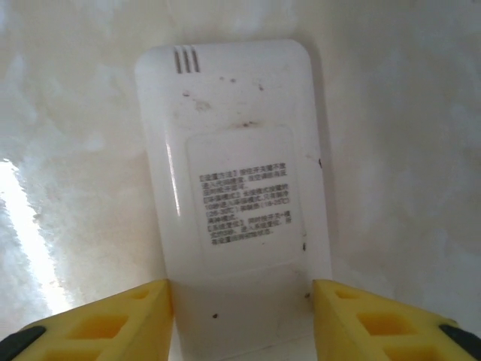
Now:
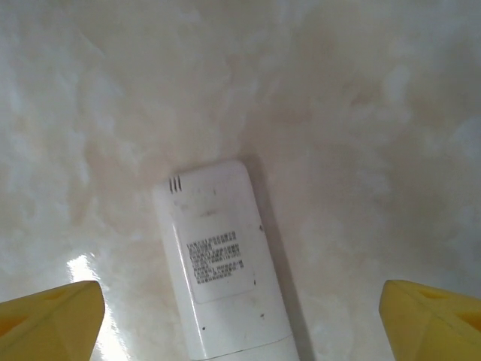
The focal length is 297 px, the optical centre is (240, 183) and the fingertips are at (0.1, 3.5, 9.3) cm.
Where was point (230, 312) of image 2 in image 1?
[260, 292]
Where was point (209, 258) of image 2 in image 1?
[237, 203]
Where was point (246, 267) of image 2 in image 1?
[295, 222]
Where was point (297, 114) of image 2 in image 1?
out of view
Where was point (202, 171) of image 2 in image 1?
[241, 46]
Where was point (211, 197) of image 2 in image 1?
[254, 96]
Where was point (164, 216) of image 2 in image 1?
[160, 117]
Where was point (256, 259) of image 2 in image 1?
[310, 210]
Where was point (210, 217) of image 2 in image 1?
[248, 132]
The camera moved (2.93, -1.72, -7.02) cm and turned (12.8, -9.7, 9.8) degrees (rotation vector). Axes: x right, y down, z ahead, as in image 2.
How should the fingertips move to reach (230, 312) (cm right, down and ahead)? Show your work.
Match in image 1: (260, 292)
Lens distortion: small
Without the rotation = (260, 292) rotated by (-12.8, 9.7, -9.8) degrees = (345, 370)
Parallax in x = 345 - 230 = 115 px
Pixels from centre = 345 - 240 = 105 px
Depth = (focal length * move right - pixels from centre * move ahead) / parallax = (297 * 2.93 - 105 * (-7.02)) / 115 = (870.21 - (-737.1)) / 115 = 1607.31 / 115 = 14.0 cm
Right of the camera = (x - centre x) * depth / focal length = (230 - 240) * 14.0 / 297 = -0.5 cm
Down from the camera = (y - centre y) * depth / focal length = (312 - 183) * 14.0 / 297 = 6.1 cm
From the fingertips = (right, down, depth) - fingertips = (-0.5, 6.1, 14.0) - (0.1, 3.5, 9.3) = (-0.6, 2.6, 4.7) cm
Between the fingers? no
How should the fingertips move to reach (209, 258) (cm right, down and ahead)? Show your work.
Match in image 1: (237, 203)
Lens distortion: small
Without the rotation = (237, 203) rotated by (-12.8, 9.7, -9.8) degrees = (298, 268)
Parallax in x = 298 - 209 = 89 px
Pixels from centre = 298 - 240 = 58 px
Depth = (focal length * move right - pixels from centre * move ahead) / parallax = (297 * 2.93 - 58 * (-7.02)) / 89 = (870.21 - (-407.16)) / 89 = 1277.37 / 89 = 14.4 cm
Right of the camera = (x - centre x) * depth / focal length = (209 - 240) * 14.4 / 297 = -1.5 cm
Down from the camera = (y - centre y) * depth / focal length = (258 - 183) * 14.4 / 297 = 3.6 cm
From the fingertips = (right, down, depth) - fingertips = (-1.5, 3.6, 14.4) - (0.1, 3.5, 9.3) = (-1.6, 0.1, 5.1) cm
Between the fingers? no
